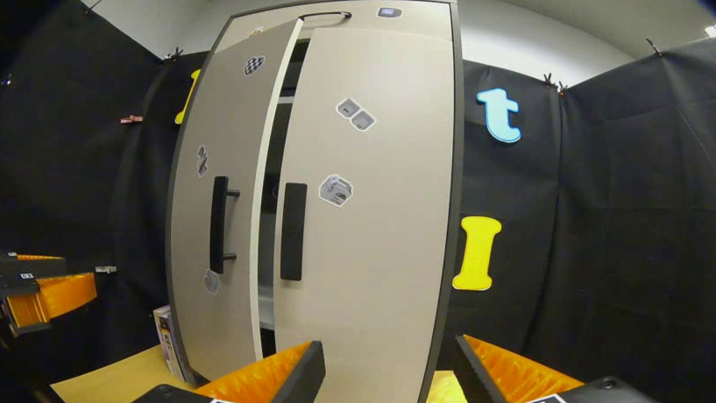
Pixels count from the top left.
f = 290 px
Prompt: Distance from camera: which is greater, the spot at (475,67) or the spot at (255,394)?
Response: The spot at (475,67)

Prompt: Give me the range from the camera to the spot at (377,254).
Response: 41.6 centimetres

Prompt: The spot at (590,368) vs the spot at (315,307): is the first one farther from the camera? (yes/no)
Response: Yes

